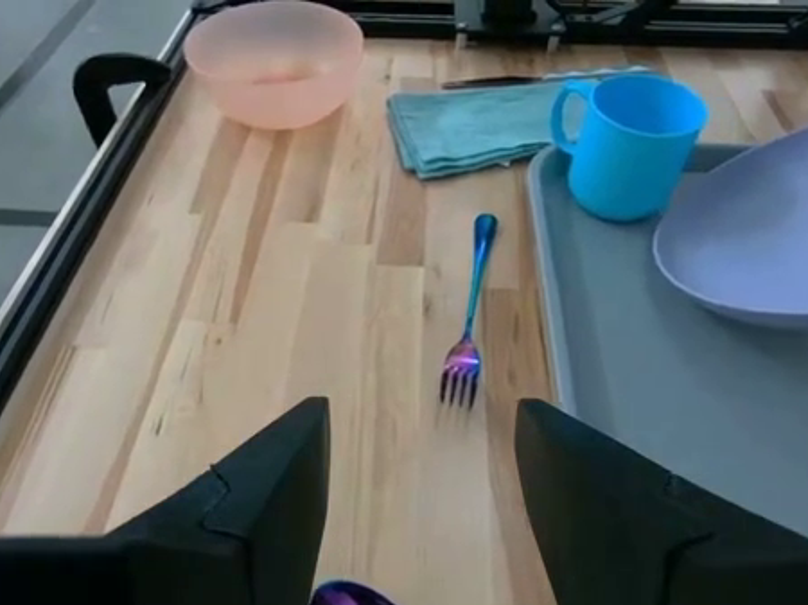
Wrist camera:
1. What is the lateral distance, with direction, from the gripper tips to the lavender plate seen at column 803, row 239?
29.7 centimeters to the right
2. How far do I shift left or right to line up with the blue cup?
17.9 centimeters to the right
3. Does the handle seen at column 485, row 223 sit on the left-hand side of the gripper in this picture? (yes/no)
no
4. Along the gripper's pointing direction, would the handle seen at column 485, row 223 lie beyond a 30 centimeters advance? (yes/no)
yes
5. What is the vertical displacement of the blue cup from the gripper axis in the tool frame?
0.9 centimeters up
